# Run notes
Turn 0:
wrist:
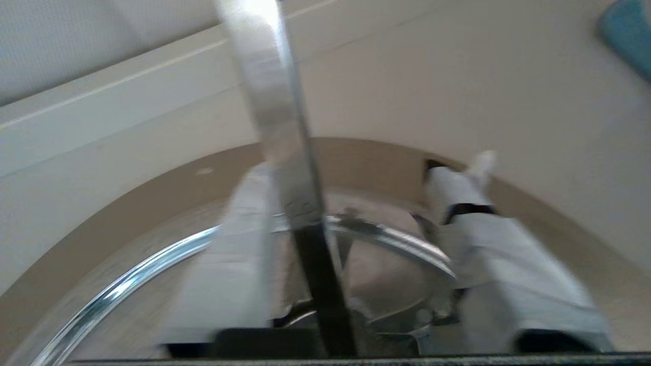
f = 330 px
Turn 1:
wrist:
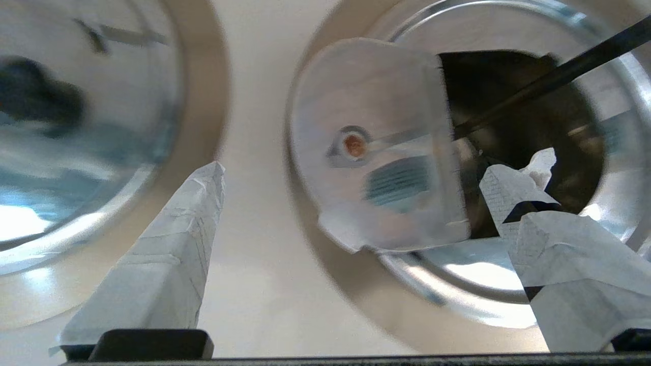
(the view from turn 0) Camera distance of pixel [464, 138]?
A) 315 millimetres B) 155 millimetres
B)

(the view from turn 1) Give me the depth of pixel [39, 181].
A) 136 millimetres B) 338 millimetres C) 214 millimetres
C)

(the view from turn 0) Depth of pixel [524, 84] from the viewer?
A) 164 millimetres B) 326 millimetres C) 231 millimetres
A)

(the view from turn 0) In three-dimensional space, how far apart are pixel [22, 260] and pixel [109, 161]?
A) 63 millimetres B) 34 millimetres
A)

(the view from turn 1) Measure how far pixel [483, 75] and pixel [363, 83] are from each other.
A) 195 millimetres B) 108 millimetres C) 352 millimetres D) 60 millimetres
B)

